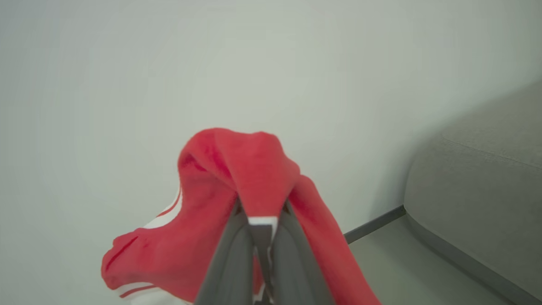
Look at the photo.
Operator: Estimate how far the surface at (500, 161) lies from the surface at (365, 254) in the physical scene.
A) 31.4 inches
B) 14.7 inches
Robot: B
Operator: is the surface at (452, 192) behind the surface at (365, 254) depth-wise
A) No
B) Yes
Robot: A
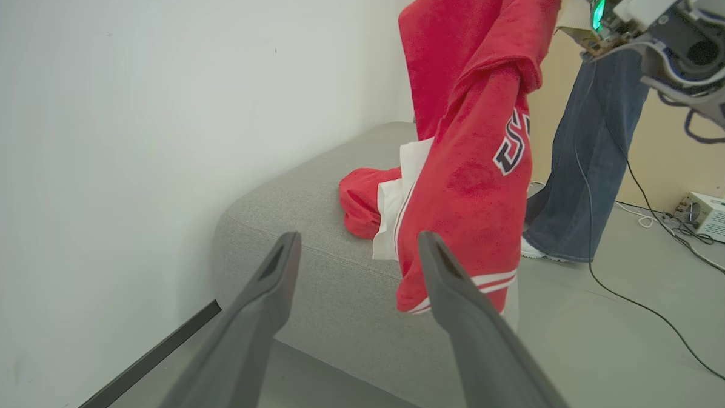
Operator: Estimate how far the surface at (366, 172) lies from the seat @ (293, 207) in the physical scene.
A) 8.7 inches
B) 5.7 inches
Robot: B
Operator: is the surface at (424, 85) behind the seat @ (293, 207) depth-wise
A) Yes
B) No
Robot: B
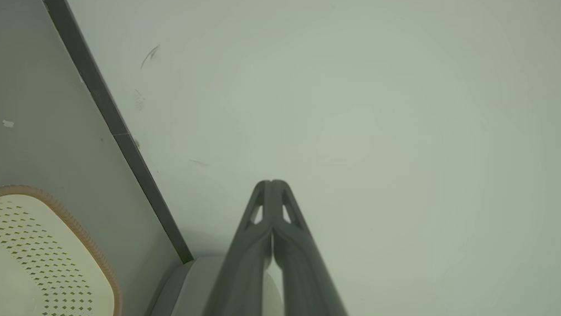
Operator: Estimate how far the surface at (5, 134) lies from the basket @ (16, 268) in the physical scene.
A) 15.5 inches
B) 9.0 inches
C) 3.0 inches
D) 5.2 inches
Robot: B
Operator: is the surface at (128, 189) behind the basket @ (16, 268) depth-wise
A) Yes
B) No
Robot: A
